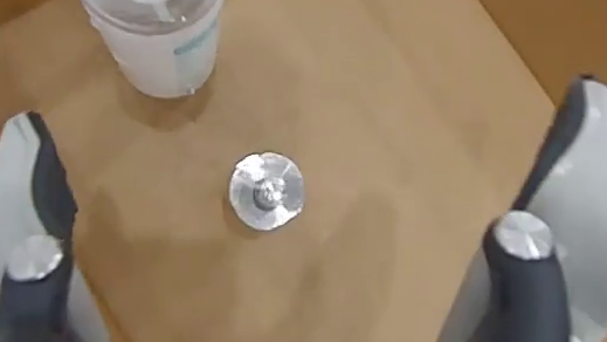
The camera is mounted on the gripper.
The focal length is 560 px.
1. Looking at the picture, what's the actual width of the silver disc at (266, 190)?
About 29 millimeters.
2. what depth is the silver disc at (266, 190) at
About 218 millimeters.
